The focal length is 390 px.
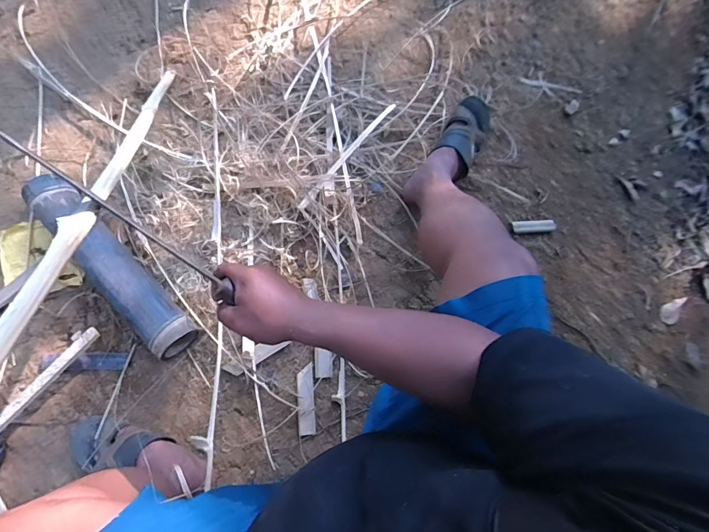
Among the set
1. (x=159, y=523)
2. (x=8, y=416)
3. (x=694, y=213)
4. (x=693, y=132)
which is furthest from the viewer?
(x=693, y=132)

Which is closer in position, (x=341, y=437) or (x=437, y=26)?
(x=341, y=437)

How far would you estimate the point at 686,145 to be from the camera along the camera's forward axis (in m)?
1.23

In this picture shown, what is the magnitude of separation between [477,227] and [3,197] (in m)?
1.05

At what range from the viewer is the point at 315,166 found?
3.000ft

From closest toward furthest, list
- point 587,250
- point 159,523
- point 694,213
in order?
point 159,523 < point 587,250 < point 694,213

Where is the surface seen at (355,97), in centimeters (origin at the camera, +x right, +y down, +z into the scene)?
(0.2, -43.4, 100.3)

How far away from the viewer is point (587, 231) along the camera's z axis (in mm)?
1004

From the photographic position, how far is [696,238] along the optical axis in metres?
1.07

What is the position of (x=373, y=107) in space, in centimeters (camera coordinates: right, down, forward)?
(5.1, -41.2, 101.6)

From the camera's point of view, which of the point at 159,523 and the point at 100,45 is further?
the point at 100,45

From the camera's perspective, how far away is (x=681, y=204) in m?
1.12

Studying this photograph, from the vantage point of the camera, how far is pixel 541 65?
1.15 m

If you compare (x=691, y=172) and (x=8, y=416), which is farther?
(x=691, y=172)

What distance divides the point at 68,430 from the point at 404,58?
1.21m

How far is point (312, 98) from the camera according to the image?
974mm

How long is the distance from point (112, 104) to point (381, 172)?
701 mm

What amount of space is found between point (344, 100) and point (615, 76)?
88.9cm

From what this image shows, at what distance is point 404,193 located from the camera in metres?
0.94

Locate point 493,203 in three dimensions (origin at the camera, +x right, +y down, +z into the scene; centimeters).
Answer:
(34.9, -15.7, 98.2)

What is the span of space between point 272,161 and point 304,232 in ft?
0.62

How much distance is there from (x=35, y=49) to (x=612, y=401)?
140.4 centimetres

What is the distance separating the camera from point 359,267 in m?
0.90
